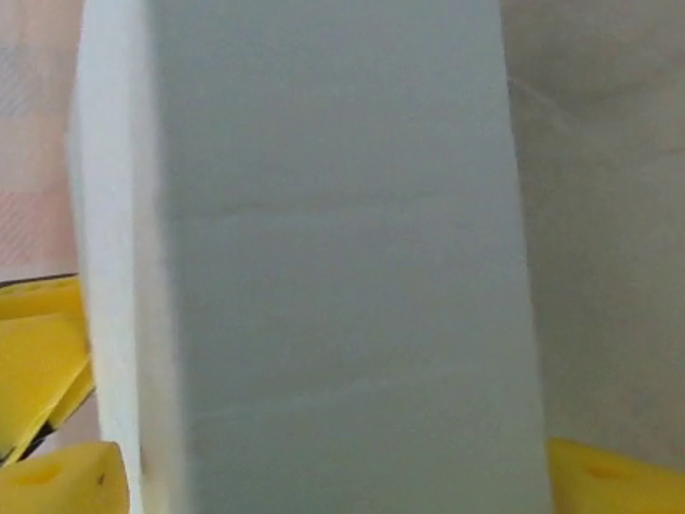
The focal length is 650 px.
Q: Please report the distance between the lens and the spot at pixel (325, 231).
A: about 66 millimeters
Q: Looking at this photo, what's the depth of the spot at pixel (66, 186)?
A: about 351 millimeters
Q: What's the depth to the spot at pixel (582, 468)?
A: about 82 millimeters
Q: i need the depth for the spot at pixel (293, 163)
A: about 65 millimeters
